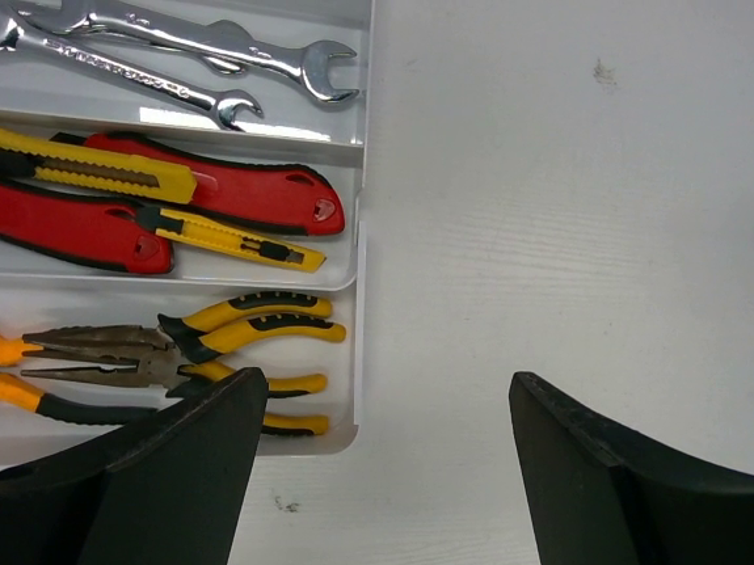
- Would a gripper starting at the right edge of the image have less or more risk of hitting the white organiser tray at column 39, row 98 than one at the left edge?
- Less.
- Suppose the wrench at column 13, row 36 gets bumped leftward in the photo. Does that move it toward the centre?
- No.
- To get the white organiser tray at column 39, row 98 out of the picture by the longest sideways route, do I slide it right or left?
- Right.
